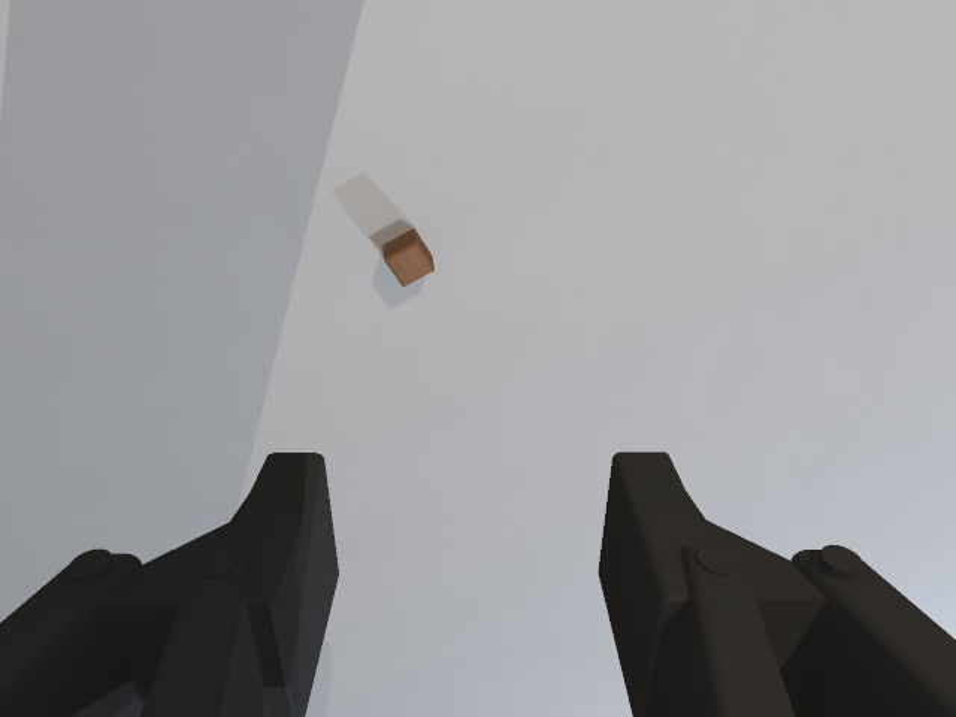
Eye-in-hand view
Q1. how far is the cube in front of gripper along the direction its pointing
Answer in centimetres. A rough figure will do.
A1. Around 20 cm.

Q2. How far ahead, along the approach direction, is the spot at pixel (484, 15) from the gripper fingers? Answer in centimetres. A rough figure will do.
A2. Around 21 cm.

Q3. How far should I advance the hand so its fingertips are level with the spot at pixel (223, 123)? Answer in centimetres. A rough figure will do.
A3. Around 20 cm.

